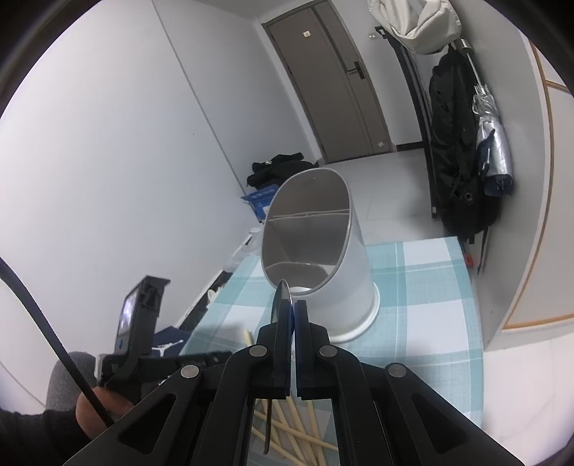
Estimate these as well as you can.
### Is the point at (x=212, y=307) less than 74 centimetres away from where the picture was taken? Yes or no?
yes

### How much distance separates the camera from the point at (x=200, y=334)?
roughly 35.0 centimetres

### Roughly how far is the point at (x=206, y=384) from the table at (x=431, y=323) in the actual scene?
roughly 24.7 centimetres

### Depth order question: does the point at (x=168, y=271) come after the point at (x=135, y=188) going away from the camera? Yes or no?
yes

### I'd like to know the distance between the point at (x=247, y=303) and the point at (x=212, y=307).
roughly 8.1 centimetres

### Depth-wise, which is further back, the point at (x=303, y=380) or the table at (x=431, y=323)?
the table at (x=431, y=323)

